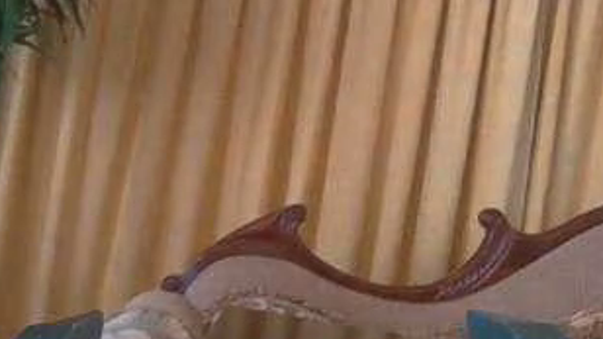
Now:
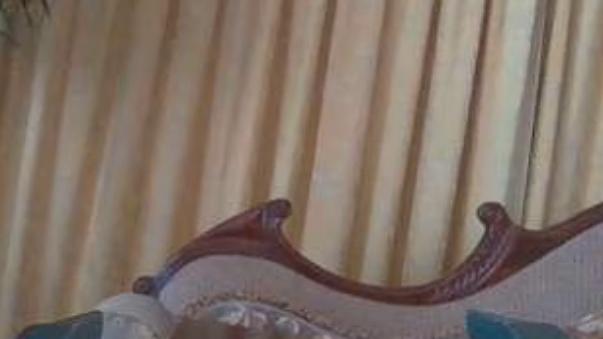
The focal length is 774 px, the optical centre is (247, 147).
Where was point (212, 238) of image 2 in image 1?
[234, 240]
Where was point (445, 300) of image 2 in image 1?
[447, 299]
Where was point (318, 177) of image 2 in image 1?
[330, 183]
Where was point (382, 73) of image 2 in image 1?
[391, 87]
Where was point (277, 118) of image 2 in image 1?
[292, 128]
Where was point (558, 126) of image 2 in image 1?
[556, 137]
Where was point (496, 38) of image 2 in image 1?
[498, 54]
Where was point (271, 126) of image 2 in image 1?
[286, 136]
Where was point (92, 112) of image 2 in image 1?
[120, 122]
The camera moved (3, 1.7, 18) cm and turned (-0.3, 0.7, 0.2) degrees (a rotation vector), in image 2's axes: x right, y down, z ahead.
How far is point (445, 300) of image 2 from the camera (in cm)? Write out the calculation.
In image 1: (447, 299)
Lens distortion: small
Corrected for the turn = (447, 299) rotated by (0.3, -0.7, -0.2) degrees = (437, 294)
Shift in x = 437 - 445 = -8 px, too small to triangulate
Depth ~ 199.7 cm
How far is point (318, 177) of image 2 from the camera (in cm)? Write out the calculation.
In image 1: (330, 183)
Lens distortion: small
Corrected for the turn = (330, 183) rotated by (0.3, -0.7, -0.2) degrees = (321, 179)
Shift in x = 321 - 318 = 3 px, too small to triangulate
Depth ~ 255.0 cm
